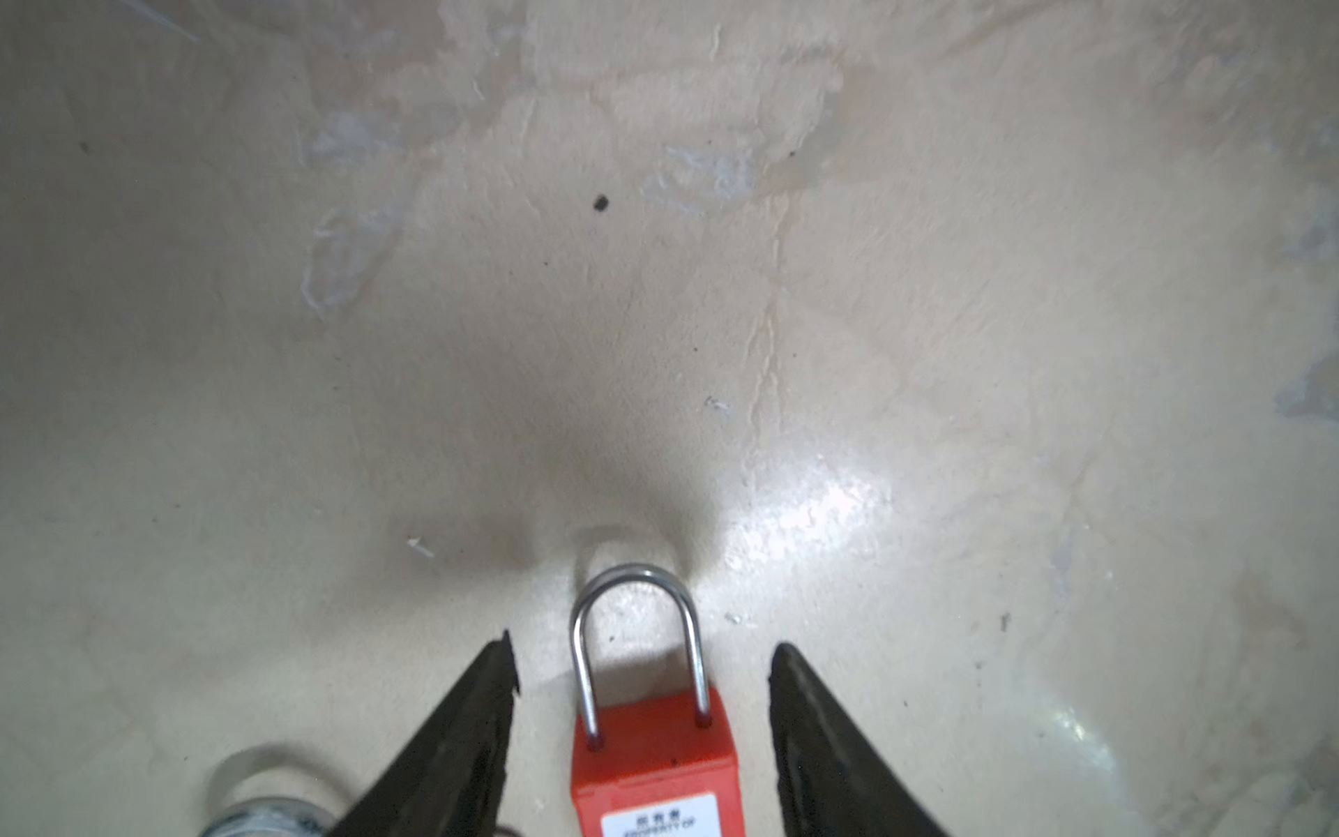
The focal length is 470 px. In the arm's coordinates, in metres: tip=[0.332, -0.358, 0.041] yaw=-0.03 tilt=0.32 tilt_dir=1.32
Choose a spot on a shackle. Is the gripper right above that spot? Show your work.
Shackle: pixel (579, 667)
Spot straight below the gripper: (632, 602)
Offset right in the picture ≈ -0.013 m
Offset up in the picture ≈ -0.012 m
Picture right, in the arm's axes = (cos(yaw), sin(yaw)) = (cos(-0.03), sin(-0.03)) = (1.000, -0.030)
Picture up, in the arm's axes = (-sin(yaw), cos(yaw)) = (0.030, 1.000)
Move = offset right · picture right + offset up · picture up = -0.013 · (1.000, -0.030) + (-0.012) · (0.030, 1.000) = (-0.013, -0.012) m
New position = tip + move = (0.332, -0.358) + (-0.013, -0.012) = (0.319, -0.370) m
Distance to move = √((-0.013)² + (-0.012)²) = 0.018 m
Lined up (within 0.02 m)? 0.018 < 0.02, so yes
